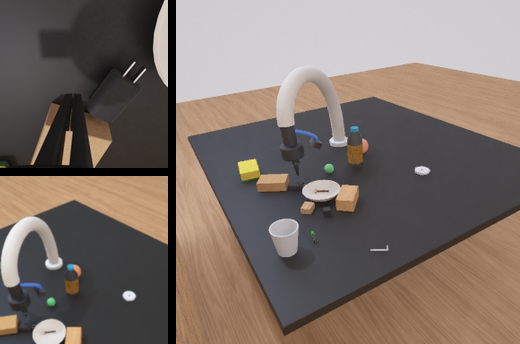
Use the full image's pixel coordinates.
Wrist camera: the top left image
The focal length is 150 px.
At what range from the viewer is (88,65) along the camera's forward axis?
0.148 m

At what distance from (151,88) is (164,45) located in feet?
0.169

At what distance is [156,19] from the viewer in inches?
5.02

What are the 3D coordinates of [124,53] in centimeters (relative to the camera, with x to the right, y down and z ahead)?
(3.8, -2.9, 14.2)

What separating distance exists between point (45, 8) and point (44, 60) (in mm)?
45

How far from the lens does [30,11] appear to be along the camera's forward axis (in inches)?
4.88

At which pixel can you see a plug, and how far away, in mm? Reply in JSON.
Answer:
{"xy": [114, 94], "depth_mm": 137}

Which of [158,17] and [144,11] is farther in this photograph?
[144,11]

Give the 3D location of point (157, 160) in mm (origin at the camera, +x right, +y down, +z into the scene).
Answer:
(110, 114, 225)

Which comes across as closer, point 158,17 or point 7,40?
point 158,17

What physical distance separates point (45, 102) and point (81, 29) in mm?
88

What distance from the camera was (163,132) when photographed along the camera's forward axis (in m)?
0.196

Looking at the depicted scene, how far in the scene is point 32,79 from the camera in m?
0.155

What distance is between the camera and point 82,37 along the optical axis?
13.4cm

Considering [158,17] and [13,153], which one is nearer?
[158,17]

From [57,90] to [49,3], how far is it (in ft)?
0.269

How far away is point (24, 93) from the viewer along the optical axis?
16.3cm

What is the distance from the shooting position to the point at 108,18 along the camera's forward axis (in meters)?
0.127
